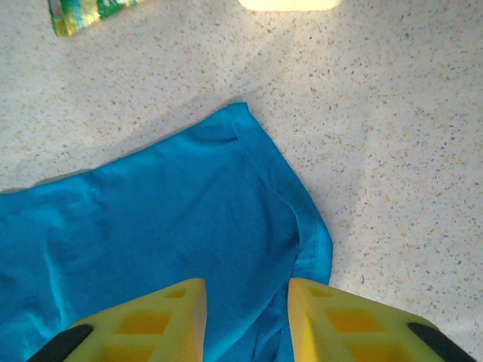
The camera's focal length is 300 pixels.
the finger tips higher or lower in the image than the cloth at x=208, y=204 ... lower
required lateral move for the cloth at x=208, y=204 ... left
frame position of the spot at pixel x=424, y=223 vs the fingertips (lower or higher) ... higher
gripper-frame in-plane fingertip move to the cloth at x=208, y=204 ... left 1.4 inches, down 3.1 inches
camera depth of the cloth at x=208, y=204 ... 11.9 inches
